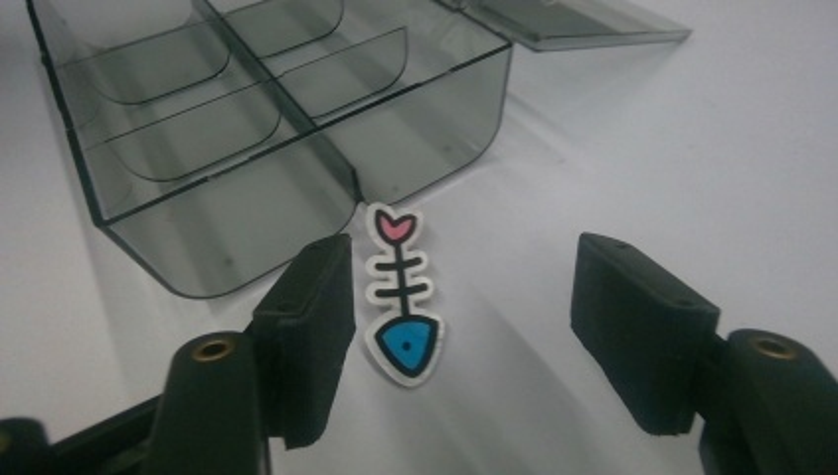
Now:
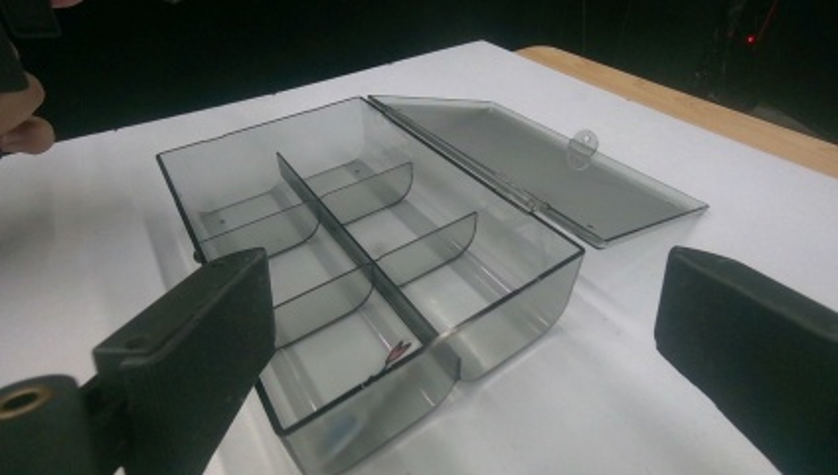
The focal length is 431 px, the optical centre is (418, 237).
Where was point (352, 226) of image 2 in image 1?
[271, 59]
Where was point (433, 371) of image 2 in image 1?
[323, 178]
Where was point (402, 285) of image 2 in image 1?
[321, 118]
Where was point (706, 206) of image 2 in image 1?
[688, 31]
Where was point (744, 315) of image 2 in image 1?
on the gripper
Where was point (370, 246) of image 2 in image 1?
[291, 80]
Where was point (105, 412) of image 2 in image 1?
on the gripper
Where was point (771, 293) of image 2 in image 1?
on the gripper
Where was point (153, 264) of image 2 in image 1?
[40, 103]
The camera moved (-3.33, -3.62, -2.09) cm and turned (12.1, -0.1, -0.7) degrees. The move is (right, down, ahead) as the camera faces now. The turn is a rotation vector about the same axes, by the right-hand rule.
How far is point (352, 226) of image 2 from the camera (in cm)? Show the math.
Match in image 1: (271, 59)
Lens distortion: small
Corrected for the turn = (271, 59) rotated by (-12.1, 0.1, 0.7) degrees = (282, 157)
Shift in x = 282 - 352 = -70 px
Pixels from centre = 282 - 418 = -136 px
Depth = (focal length × move right - pixels from centre × move ahead) / shift = (431 × (-3.33) - (-136) × (-2.09)) / (-70) = (-1435.23 - 284.24) / (-70) = -1719.47 / (-70) = 24.6 cm
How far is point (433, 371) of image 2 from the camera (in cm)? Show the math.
Match in image 1: (323, 178)
Lens distortion: small
Corrected for the turn = (323, 178) rotated by (-12.1, 0.1, 0.7) degrees = (325, 268)
Shift in x = 325 - 433 = -108 px
Pixels from centre = 325 - 418 = -93 px
Depth = (focal length × move right - pixels from centre × move ahead) / shift = (431 × (-3.33) - (-93) × (-2.09)) / (-108) = (-1435.23 - 194.37) / (-108) = -1629.6 / (-108) = 15.1 cm
